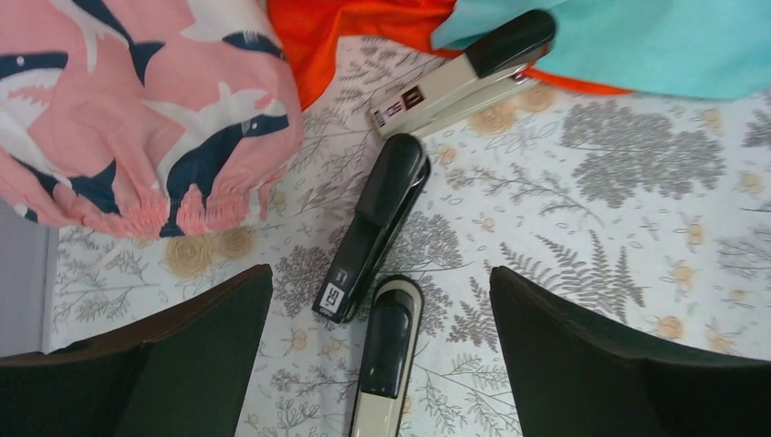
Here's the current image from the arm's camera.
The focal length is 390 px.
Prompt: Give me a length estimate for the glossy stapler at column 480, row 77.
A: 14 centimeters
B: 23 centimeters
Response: A: 14 centimeters

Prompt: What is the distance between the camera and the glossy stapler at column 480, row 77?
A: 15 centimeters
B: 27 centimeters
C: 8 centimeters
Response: B: 27 centimeters

